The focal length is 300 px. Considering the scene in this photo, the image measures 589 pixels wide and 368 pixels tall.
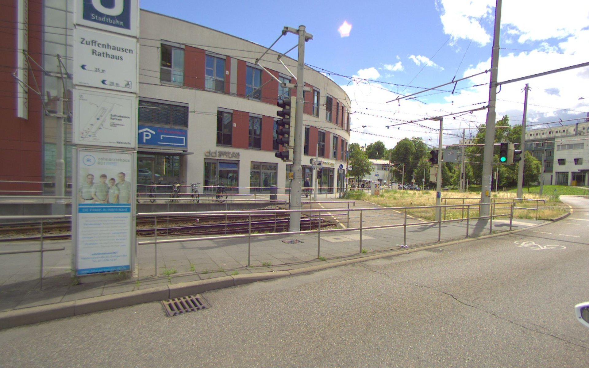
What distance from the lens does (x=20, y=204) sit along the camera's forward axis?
13.0m

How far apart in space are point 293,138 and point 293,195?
163 cm

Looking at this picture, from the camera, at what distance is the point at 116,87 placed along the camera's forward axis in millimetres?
4182

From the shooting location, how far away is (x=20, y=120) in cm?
1725

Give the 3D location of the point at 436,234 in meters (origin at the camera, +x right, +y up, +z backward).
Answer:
(3.87, -1.27, -8.33)

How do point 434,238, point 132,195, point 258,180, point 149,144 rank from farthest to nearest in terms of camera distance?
point 258,180 > point 149,144 > point 434,238 > point 132,195

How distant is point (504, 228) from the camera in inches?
394

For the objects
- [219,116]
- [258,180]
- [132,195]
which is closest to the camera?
[132,195]

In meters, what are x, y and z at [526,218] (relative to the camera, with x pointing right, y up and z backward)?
(9.81, -1.31, -12.91)

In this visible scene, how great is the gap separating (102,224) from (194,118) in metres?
19.9

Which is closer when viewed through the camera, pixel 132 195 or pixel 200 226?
pixel 132 195

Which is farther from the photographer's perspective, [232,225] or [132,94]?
[232,225]

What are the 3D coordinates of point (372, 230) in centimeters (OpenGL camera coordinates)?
(237, -134, -948)

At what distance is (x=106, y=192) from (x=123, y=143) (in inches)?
27.5

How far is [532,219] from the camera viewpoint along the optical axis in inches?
488

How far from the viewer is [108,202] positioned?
4208mm

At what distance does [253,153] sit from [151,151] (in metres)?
7.87

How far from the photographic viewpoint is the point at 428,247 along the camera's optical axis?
23.7 ft

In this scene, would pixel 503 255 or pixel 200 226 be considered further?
pixel 200 226

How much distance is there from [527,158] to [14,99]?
8428 centimetres

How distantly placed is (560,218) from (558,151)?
87.7m

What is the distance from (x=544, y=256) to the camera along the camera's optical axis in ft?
21.5

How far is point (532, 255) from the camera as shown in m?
6.55
